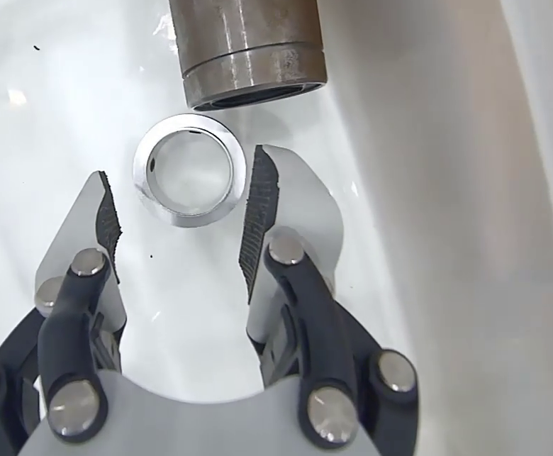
For pixel (383,327) and pixel (162,87), how much farther from the camera is the first?
Roughly 0.039 metres.
ok so pixel (74,1) and pixel (163,369), which one is further away from the camera in this shot
Pixel (163,369).
What's the range from the camera to pixel (221,369)?
Roughly 0.182 metres.
How far does pixel (360,396) lie from the point of view of this shot?
Roughly 0.077 metres.
i need the depth for pixel (127,228)
Roughly 0.158 metres.
Pixel (162,87) from pixel (360,396), distance?
Roughly 0.134 metres.
